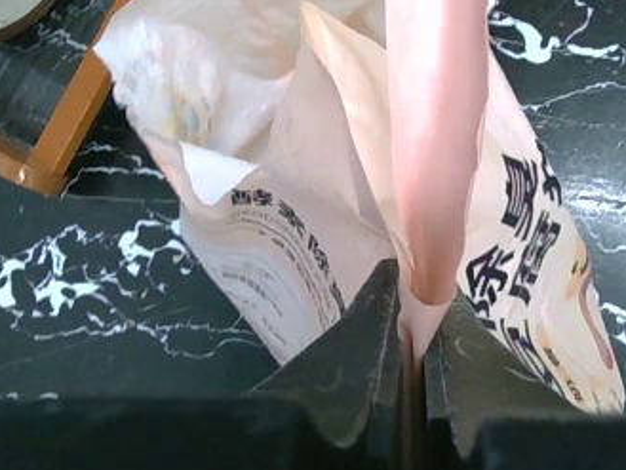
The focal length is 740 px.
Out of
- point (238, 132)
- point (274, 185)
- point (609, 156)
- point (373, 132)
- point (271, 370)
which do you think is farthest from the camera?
point (271, 370)

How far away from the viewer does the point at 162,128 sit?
8.20 inches

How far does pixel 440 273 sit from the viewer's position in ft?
0.353

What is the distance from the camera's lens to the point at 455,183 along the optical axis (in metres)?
0.104

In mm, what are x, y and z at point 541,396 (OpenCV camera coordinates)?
(25, 18, 80)

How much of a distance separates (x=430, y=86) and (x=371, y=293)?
0.037m

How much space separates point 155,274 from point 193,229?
0.768ft

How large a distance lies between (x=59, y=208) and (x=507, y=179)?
33.2cm

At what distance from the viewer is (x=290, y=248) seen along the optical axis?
186 mm

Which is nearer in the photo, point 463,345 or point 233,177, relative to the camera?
point 463,345

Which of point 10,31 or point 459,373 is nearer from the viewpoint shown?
point 459,373

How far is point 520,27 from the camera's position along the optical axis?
376 mm

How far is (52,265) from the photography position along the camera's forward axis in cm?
44.9

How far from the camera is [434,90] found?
10.3cm

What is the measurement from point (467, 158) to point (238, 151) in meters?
0.103

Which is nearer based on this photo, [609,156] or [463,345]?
[463,345]

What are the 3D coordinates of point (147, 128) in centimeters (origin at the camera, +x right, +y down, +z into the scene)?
(-4.4, -2.9, 20.9)

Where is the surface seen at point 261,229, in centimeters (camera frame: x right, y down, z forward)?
(-1.2, -0.2, 19.1)

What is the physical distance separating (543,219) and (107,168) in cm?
30.4

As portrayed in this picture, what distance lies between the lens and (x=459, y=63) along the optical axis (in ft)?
0.335

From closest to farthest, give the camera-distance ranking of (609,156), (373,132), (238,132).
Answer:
(373,132) < (238,132) < (609,156)

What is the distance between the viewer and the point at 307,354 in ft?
0.317

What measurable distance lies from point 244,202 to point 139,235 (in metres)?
0.258
